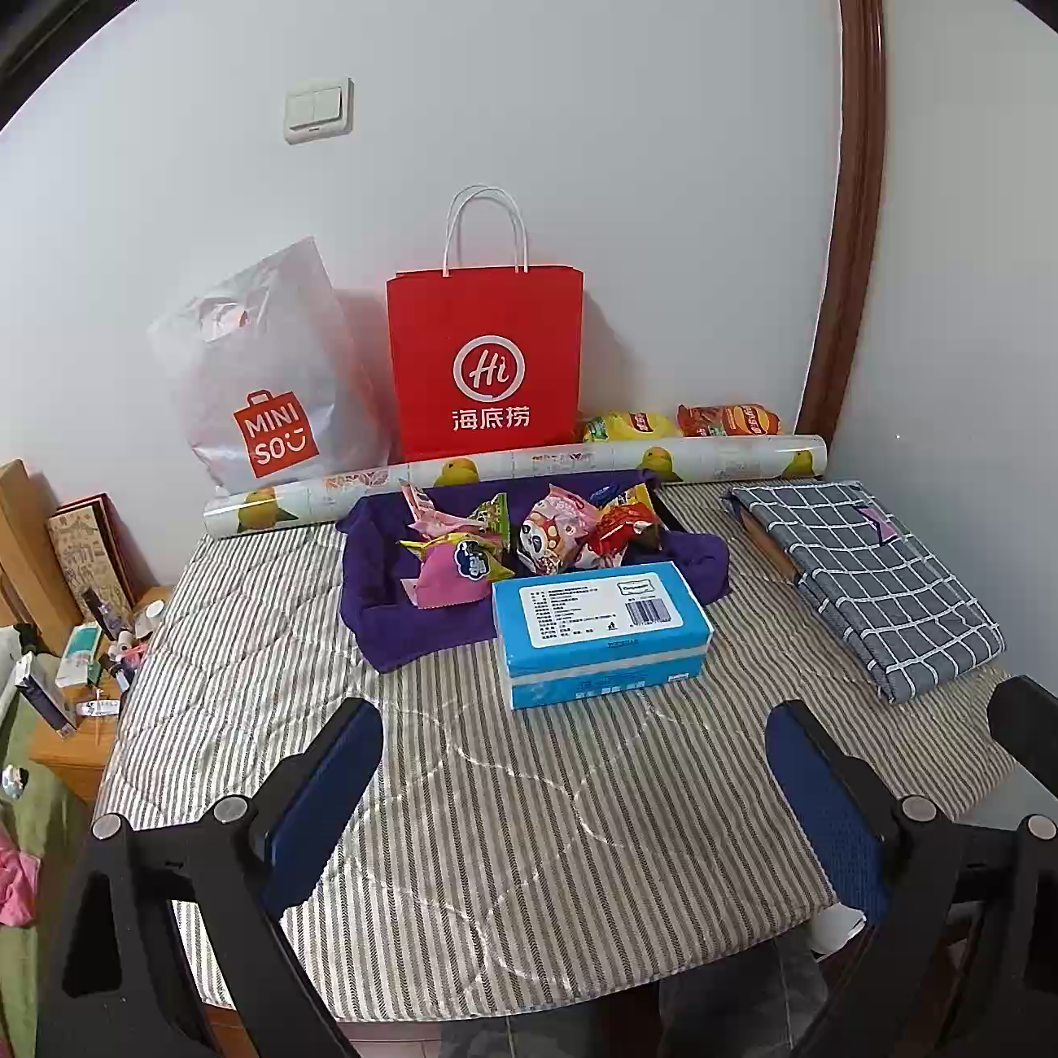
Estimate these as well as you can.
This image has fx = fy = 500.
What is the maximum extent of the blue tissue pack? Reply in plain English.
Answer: 15.8 centimetres.
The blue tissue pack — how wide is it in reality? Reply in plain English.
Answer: Approximately 9.7 centimetres.
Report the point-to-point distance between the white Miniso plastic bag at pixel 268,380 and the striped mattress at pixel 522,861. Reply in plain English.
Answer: It comes to 52.4 centimetres.
